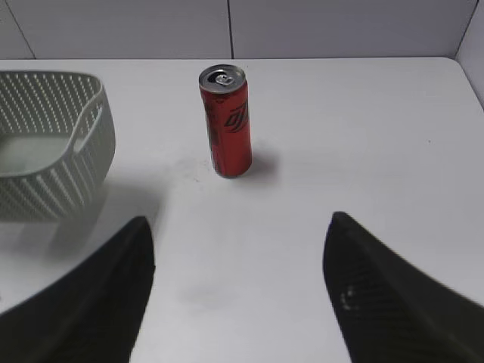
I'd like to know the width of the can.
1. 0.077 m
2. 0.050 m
2
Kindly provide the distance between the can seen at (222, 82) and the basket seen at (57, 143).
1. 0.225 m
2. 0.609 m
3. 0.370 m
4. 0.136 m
1
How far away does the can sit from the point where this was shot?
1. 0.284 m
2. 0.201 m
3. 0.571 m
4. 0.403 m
4
